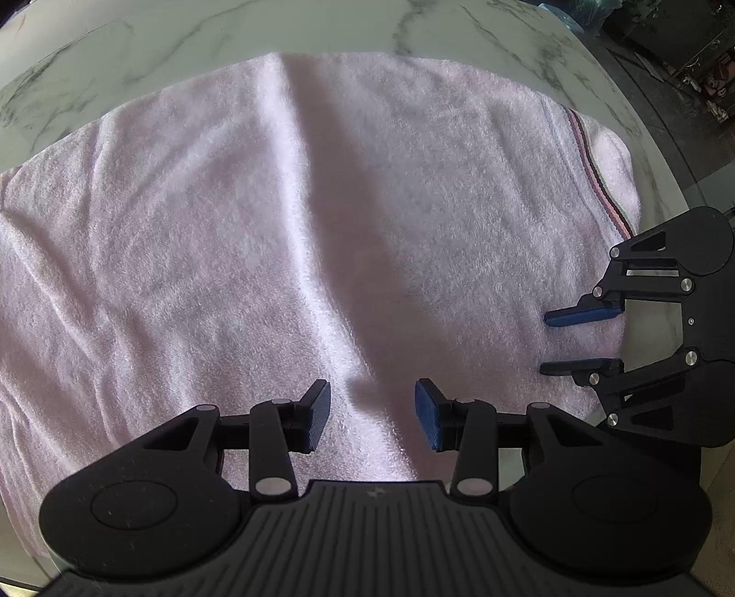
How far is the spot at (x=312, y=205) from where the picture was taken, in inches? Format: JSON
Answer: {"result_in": 8.0}
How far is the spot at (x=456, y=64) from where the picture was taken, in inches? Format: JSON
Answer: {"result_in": 10.6}
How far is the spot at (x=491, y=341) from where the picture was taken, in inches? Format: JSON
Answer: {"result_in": 8.3}
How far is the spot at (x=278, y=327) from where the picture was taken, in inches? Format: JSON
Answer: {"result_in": 7.3}
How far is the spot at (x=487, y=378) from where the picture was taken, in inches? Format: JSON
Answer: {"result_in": 8.0}
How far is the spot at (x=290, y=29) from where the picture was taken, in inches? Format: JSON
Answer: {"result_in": 9.4}
